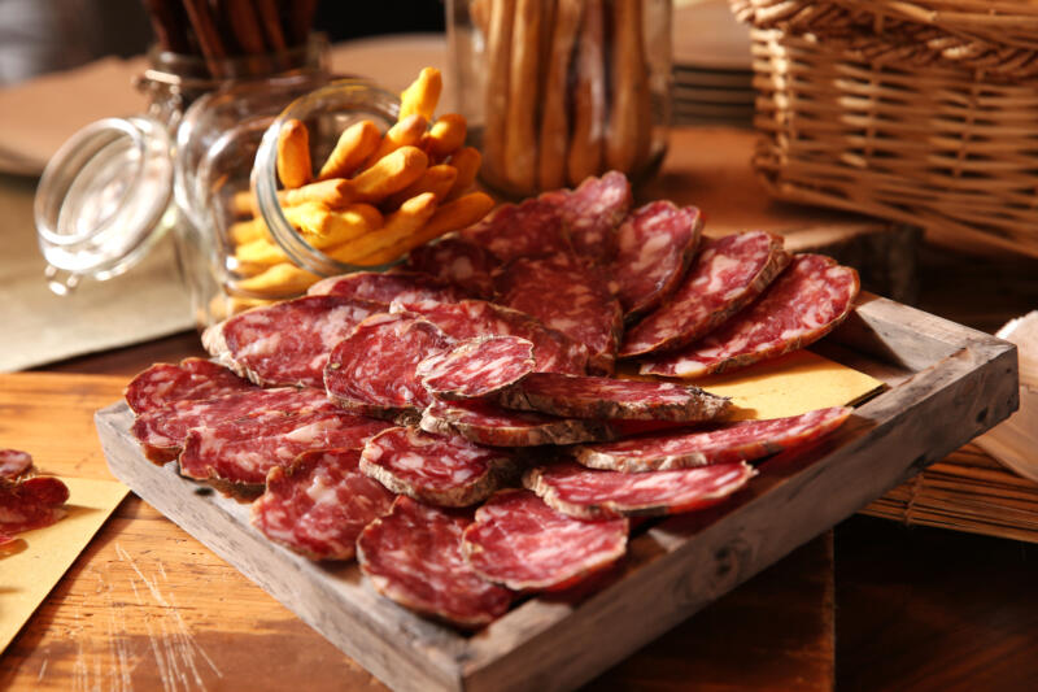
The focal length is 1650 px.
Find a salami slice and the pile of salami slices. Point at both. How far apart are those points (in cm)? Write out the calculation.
Salami slice: at (711, 443), depth: about 55.1 cm
Pile of salami slices: at (500, 396), depth: about 55.8 cm
Gap across the image: about 7.3 cm
Depth gap = 55.8 - 55.1 = 0.7 cm
Straight-line distance = sqrt(gap across the image^2 + depth gap^2) = sqrt(7.3^2 + 0.7^2) = 7.3 cm
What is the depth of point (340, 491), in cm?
55.6
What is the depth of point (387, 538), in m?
0.53
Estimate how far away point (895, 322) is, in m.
0.63
